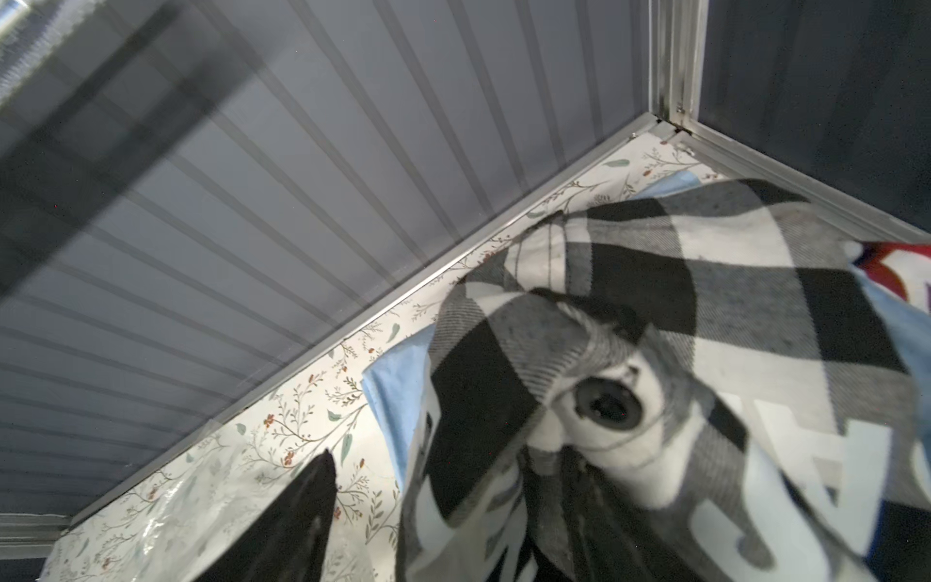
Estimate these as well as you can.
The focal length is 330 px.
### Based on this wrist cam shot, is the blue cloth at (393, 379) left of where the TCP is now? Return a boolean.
True

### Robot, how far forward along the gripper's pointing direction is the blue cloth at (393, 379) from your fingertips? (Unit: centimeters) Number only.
10.7

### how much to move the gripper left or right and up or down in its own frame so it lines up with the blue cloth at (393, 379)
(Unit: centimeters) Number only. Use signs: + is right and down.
-4.1, 6.2

